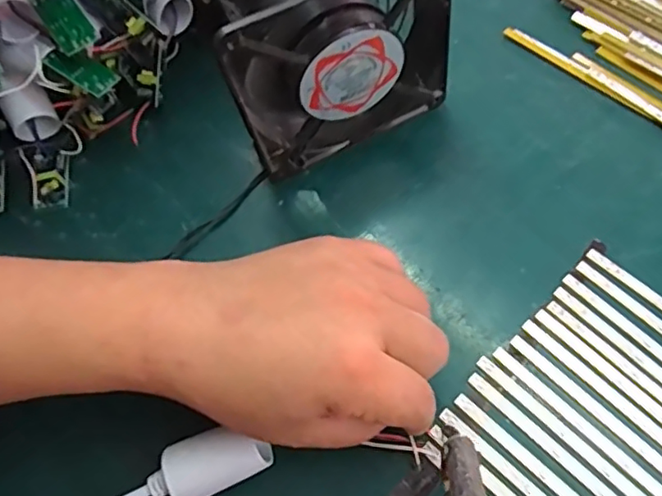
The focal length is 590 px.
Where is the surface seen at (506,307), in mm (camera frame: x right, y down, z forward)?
(94, 32, 308)

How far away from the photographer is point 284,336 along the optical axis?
0.743 feet

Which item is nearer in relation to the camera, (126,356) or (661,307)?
(126,356)

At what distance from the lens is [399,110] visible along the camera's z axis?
1.177ft

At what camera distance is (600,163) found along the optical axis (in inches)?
13.29

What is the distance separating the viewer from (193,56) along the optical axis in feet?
1.37

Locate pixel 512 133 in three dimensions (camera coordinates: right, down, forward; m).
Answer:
(0.113, -0.071, 0.355)

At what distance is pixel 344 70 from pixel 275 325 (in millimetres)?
146

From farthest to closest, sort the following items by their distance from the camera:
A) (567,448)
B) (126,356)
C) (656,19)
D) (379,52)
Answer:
(656,19) → (379,52) → (567,448) → (126,356)

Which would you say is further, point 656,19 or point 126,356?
point 656,19

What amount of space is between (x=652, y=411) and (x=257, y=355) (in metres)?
0.19

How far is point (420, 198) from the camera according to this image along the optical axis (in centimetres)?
34.7

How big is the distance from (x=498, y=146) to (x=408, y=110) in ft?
0.20

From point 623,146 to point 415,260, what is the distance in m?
0.15

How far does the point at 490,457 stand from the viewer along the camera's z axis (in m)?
0.28

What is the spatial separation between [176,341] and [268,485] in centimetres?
9.8

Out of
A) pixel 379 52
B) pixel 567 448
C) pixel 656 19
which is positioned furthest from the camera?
pixel 656 19

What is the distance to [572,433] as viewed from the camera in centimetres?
27.8

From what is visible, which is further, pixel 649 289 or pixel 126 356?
pixel 649 289

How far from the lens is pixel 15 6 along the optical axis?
1.157 feet

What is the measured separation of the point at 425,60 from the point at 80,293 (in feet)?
0.72

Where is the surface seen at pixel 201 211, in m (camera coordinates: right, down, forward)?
(-0.076, -0.022, 0.361)

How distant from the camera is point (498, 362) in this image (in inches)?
11.65
